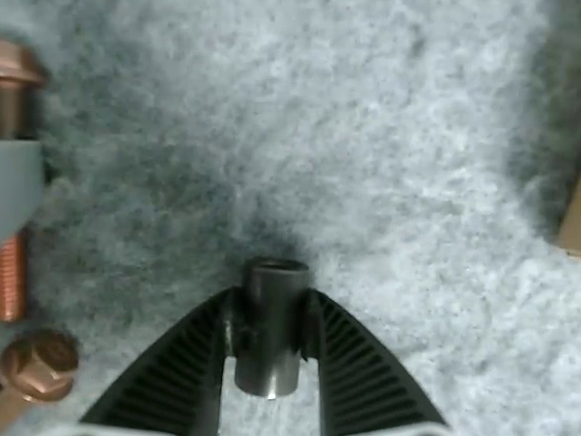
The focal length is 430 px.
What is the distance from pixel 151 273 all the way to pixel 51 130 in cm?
4.7

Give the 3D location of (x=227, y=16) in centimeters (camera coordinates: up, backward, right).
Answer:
(5.5, -11.9, -1.7)

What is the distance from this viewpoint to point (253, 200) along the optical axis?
0.396 feet

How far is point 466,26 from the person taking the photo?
4.72 inches

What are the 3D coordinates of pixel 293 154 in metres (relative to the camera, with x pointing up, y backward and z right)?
(0.018, -0.120, 0.001)

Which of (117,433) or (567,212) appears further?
(567,212)

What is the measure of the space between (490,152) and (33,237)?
129mm

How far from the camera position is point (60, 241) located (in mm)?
121

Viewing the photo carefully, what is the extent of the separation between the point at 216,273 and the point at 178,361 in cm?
3.3

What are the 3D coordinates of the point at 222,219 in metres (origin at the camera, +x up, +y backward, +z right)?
(0.000, -0.121, -0.019)

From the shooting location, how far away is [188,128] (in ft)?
0.394

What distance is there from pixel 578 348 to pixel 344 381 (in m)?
0.079

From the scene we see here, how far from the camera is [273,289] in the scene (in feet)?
0.346

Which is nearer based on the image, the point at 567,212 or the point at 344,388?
the point at 344,388

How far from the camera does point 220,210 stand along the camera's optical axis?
4.75 inches

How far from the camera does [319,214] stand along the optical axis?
121mm

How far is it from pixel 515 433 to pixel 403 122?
9.5 centimetres

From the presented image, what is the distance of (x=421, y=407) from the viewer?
0.083 m

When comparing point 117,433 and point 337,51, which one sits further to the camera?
point 337,51

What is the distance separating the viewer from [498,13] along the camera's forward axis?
0.120 meters
